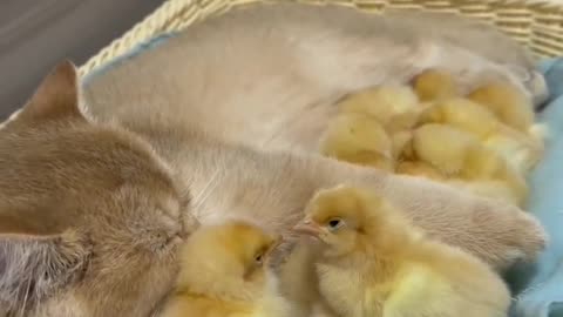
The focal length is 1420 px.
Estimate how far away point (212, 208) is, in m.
0.77
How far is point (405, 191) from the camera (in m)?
0.78
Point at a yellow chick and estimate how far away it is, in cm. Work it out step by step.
Pixel: (466, 160)
Endpoints: (413, 134), (527, 191)
Apparent size = √((527 - 413)² + (191 - 134)²) = 127 px
Actual size ≈ 7.2 cm
Distance from the camera = focal length × actual size / apparent size = 1420 × 7.2 / 127 = 80.5 cm
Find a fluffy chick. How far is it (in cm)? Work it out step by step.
Pixel: (487, 130)
Endpoints: (433, 105), (540, 159)
Apparent size = √((540 - 433)² + (159 - 105)²) = 120 px
Actual size ≈ 7.0 cm
Distance from the camera = focal length × actual size / apparent size = 1420 × 7.0 / 120 = 82.8 cm
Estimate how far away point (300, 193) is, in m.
0.78
